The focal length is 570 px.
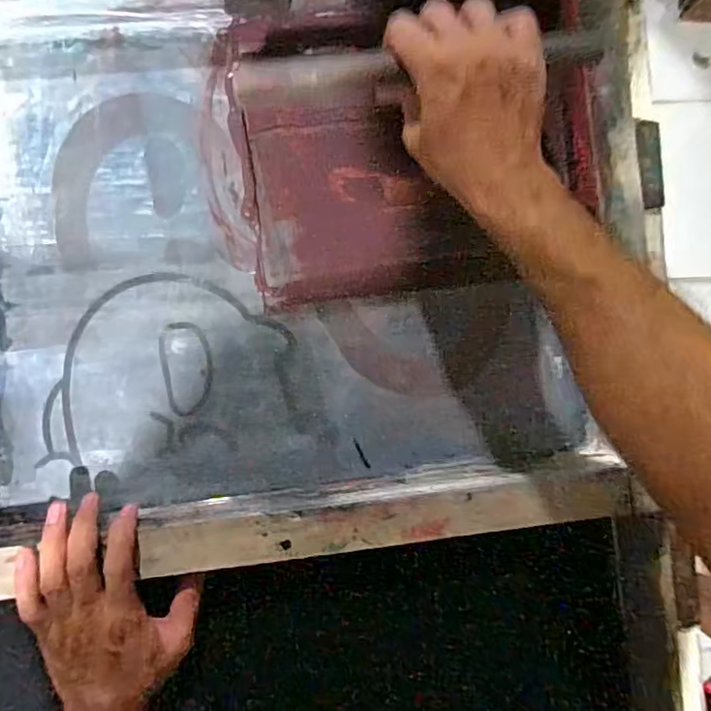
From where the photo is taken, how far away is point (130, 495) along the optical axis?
0.464m

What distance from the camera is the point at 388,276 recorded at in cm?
49.2

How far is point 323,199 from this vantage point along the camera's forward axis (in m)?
0.478

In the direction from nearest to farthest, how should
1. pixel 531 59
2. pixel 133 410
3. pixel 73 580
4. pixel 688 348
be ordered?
pixel 688 348 → pixel 531 59 → pixel 73 580 → pixel 133 410

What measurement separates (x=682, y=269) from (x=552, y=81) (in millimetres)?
1209

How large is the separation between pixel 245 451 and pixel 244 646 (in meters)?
0.212

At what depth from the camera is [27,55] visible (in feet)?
1.413

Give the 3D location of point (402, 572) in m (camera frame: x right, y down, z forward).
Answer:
(0.042, 0.214, 0.609)

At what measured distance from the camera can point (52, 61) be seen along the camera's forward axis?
433mm

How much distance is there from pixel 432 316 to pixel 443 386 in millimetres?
61

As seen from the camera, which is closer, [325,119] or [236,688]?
[325,119]

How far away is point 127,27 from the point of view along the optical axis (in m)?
0.441

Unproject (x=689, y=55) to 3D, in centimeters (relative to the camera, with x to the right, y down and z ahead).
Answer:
(74.5, -68.6, 132.1)

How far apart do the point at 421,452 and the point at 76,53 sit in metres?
0.444

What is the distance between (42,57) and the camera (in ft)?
1.416

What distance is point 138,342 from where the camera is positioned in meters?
0.460

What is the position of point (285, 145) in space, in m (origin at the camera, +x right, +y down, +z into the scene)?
(-0.062, -0.180, 0.468)

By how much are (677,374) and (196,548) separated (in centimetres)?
34.0

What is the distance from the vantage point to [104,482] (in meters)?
0.463

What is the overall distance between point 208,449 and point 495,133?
32.4 cm

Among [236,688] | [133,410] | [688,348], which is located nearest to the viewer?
[688,348]

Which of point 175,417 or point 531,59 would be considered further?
point 175,417

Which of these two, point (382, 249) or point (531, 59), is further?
point (382, 249)
